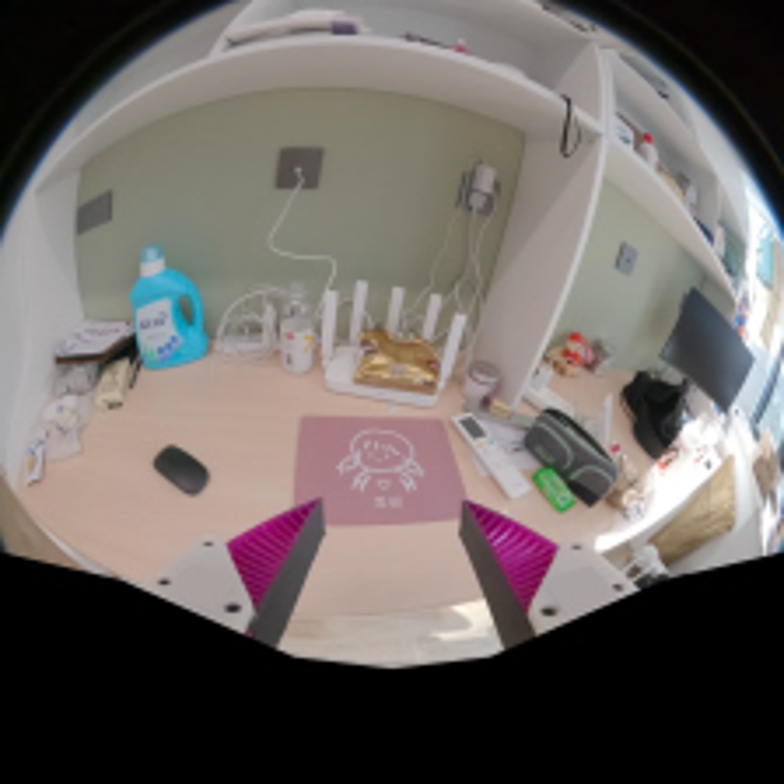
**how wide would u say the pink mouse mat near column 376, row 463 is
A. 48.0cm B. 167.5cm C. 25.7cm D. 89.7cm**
C. 25.7cm

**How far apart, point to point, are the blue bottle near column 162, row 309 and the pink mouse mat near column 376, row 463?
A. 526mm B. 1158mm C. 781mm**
A. 526mm

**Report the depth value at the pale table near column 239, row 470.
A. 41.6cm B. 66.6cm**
A. 41.6cm

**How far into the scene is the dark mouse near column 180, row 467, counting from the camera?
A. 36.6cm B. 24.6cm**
A. 36.6cm

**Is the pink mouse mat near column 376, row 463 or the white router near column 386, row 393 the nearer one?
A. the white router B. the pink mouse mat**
B. the pink mouse mat

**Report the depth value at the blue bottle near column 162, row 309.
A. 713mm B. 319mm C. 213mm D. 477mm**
D. 477mm

